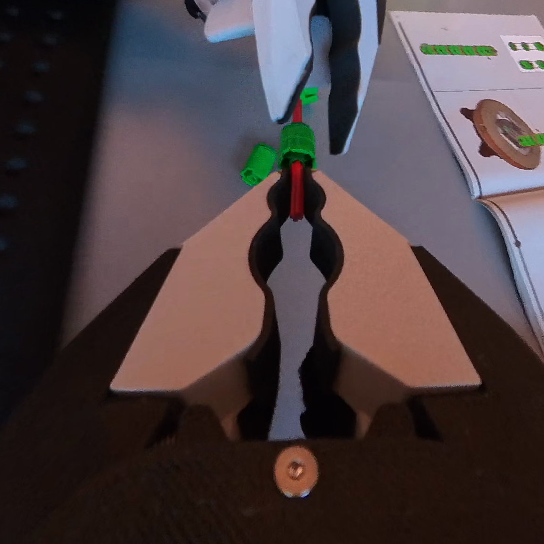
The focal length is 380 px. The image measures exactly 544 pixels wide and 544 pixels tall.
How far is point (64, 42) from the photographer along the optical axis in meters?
0.222

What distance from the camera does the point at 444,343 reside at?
72 mm

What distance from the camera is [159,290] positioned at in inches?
3.44

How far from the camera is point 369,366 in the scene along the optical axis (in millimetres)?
70

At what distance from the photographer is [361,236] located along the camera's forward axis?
9.7 centimetres

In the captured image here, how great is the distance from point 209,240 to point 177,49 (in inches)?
8.80

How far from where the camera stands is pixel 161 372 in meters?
0.072

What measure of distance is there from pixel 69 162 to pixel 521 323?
11.20 inches

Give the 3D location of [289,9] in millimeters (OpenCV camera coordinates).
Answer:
(6, -96, 123)

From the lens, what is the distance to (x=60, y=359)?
7.7 centimetres

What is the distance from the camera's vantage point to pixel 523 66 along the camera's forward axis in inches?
12.16

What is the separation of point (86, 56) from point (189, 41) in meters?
0.072

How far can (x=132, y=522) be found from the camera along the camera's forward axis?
53mm

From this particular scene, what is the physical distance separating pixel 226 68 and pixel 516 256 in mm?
238

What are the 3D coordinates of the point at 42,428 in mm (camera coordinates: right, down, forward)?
(-35, 23, 67)

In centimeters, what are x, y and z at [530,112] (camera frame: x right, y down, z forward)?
(22.3, -13.8, 29.1)
